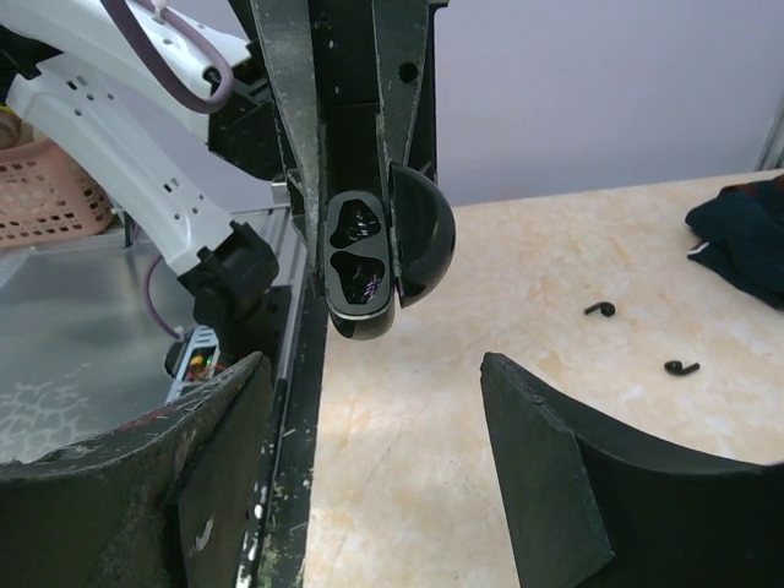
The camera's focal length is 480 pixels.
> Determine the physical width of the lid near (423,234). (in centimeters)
I'd say 1.6 cm.
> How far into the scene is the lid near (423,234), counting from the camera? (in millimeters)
130 mm or so.
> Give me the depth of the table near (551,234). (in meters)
I'd say 0.657 m.
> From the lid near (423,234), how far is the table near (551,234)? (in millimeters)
Estimated: 572 mm.
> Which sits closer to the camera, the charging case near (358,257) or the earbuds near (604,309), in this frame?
The charging case is closer.
